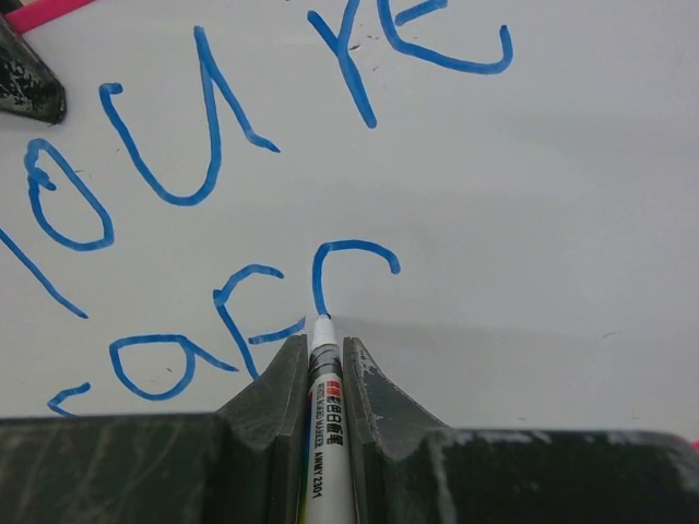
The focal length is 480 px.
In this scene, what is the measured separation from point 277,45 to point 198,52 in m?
0.025

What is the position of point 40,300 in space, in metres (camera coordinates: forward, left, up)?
(0.169, 0.114, -0.014)

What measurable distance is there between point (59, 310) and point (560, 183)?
189 mm

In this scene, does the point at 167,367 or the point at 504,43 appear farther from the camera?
the point at 167,367

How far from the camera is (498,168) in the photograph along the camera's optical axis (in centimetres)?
16.7

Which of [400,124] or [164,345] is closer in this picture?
[400,124]

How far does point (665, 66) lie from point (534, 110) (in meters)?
0.045

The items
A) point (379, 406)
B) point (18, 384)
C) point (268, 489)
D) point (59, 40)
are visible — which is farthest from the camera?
point (18, 384)

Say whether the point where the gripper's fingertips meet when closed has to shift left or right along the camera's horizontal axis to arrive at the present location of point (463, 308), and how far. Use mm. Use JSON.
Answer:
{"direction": "right", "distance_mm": 51}

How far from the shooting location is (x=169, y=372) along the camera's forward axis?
0.186 meters

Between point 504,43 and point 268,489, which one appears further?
point 504,43

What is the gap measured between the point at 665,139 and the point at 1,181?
22.7 centimetres

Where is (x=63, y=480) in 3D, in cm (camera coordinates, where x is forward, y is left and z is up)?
(3.0, 1.9, -1.5)

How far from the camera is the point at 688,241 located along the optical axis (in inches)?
7.26

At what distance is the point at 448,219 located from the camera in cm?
17.2

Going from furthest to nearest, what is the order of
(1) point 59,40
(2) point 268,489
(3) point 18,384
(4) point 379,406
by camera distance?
(3) point 18,384, (1) point 59,40, (4) point 379,406, (2) point 268,489

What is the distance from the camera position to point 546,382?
8.00 inches

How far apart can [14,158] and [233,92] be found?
7.5 centimetres

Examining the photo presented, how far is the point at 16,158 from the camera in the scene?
151 mm

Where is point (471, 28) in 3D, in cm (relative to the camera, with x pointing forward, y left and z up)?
(15.0, -3.8, 7.3)

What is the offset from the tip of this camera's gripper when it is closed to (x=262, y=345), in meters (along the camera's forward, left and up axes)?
(0.037, 0.028, -0.005)

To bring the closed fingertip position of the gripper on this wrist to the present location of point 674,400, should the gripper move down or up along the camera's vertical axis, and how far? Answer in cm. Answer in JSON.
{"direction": "down", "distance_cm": 3.4}

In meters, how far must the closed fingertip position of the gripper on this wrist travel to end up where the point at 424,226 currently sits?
0.058

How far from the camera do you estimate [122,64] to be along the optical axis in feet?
0.475

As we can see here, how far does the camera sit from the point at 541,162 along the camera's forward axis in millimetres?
167

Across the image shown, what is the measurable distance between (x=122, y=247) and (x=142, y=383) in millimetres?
59

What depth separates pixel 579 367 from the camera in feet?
0.662
